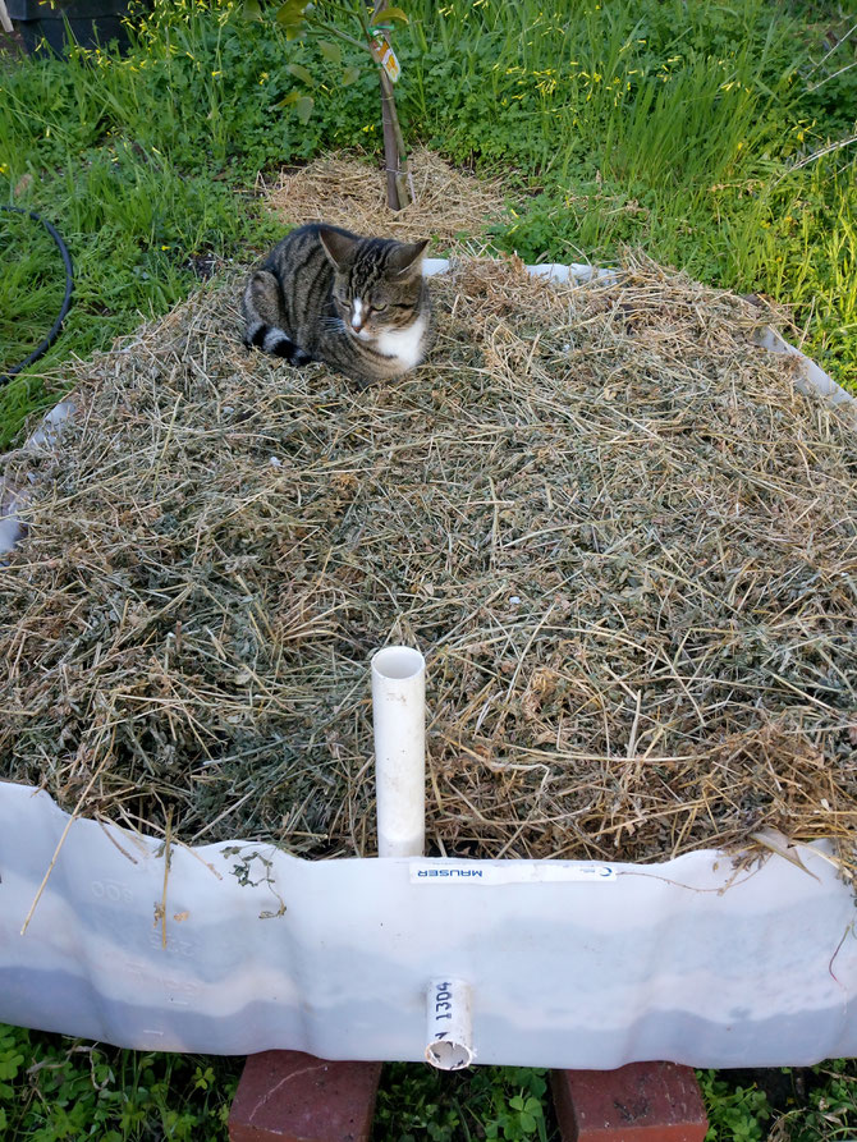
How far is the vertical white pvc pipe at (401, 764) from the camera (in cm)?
125.3
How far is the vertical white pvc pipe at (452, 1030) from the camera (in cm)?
137.4
